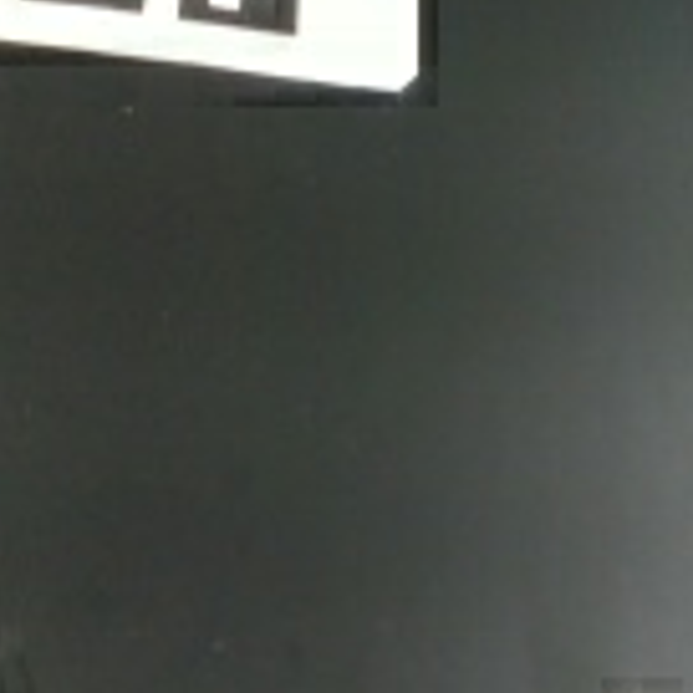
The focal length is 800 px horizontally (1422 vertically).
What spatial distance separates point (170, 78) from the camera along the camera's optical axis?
32.2cm

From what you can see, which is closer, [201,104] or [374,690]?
[374,690]

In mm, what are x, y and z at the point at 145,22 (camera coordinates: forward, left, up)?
(329, 81, 73)

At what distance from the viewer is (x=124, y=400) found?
288 mm

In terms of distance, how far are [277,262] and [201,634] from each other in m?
0.08

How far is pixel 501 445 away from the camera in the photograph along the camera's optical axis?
288mm

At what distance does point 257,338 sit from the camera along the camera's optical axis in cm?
29.5

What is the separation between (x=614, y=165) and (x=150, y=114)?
186 millimetres

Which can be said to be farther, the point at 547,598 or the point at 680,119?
the point at 680,119

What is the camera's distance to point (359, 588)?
0.27 meters

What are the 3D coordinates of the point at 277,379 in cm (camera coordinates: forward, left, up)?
(29.2, 2.5, -0.7)

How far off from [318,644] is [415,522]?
41mm

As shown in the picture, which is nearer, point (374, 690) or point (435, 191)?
point (374, 690)

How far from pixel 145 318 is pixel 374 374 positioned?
3.28 inches

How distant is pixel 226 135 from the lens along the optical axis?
317mm

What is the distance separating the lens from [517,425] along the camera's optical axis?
0.29 meters

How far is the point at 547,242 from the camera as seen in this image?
12.24 inches

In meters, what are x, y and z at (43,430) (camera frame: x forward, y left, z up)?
(0.284, 0.103, -0.016)

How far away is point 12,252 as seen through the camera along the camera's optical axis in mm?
301

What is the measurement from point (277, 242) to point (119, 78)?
2.92 inches

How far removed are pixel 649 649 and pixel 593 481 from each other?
0.04m
